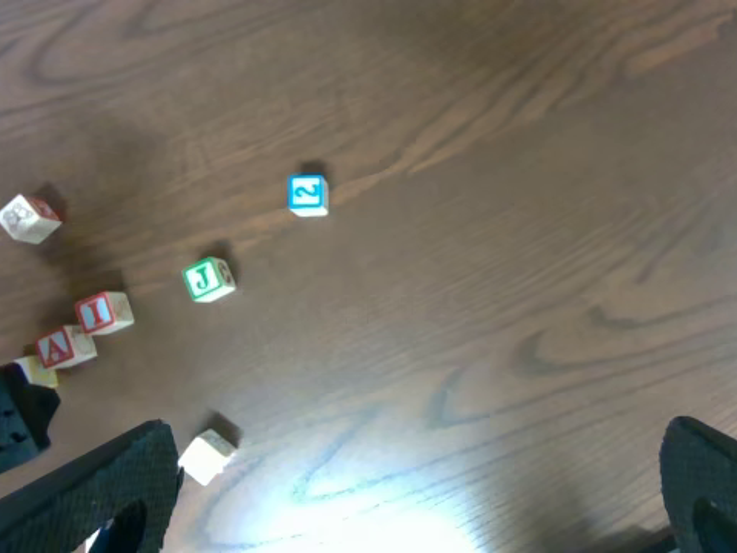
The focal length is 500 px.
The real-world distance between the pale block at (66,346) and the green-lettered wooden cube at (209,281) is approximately 13.6 centimetres.
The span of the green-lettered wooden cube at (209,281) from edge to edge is 3.7 centimetres.
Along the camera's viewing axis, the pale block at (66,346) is 42.7 centimetres out.
